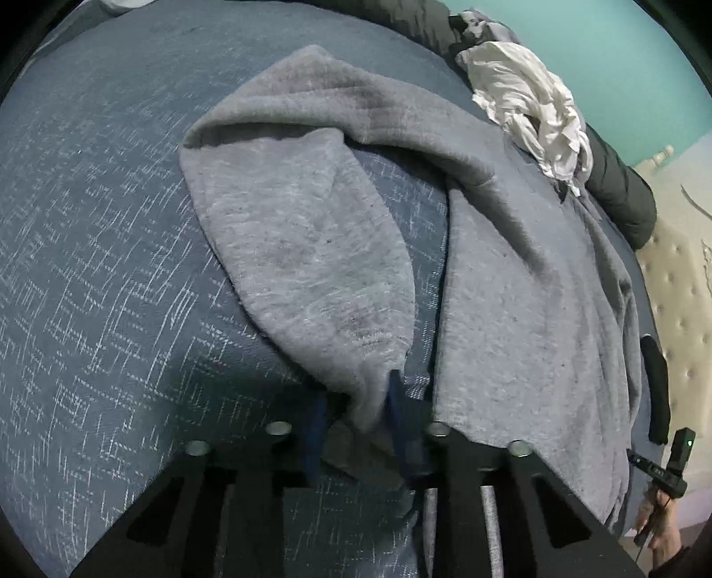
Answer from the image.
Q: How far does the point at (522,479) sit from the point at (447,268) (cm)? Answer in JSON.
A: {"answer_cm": 16.5}
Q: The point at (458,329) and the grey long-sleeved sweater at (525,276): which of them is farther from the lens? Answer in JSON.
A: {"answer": "grey long-sleeved sweater at (525,276)"}
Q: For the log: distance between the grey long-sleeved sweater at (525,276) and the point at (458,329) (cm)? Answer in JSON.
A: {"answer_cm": 12.5}
